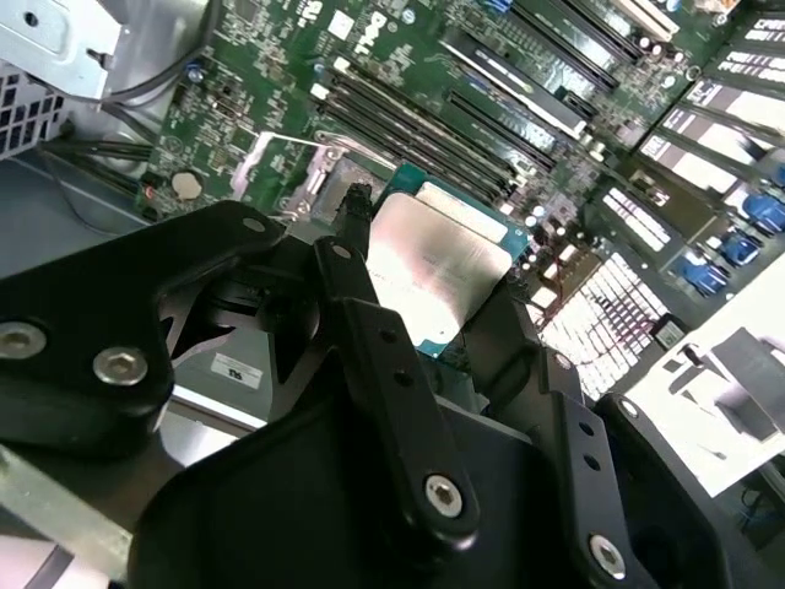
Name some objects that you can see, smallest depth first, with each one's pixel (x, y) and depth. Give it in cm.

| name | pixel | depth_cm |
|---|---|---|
| black cable | [196, 52] | 28.6 |
| black RAM slot | [524, 20] | 29.6 |
| black RAM slot | [590, 23] | 29.6 |
| green motherboard | [371, 86] | 31.5 |
| black RAM slot | [572, 100] | 31.7 |
| black RAM slot | [386, 96] | 31.8 |
| black RAM slot | [371, 129] | 32.9 |
| black RAM slot | [412, 130] | 33.0 |
| black cable | [118, 112] | 33.8 |
| black RAM slot | [543, 161] | 34.0 |
| black cable | [114, 150] | 34.6 |
| black cable | [84, 163] | 35.3 |

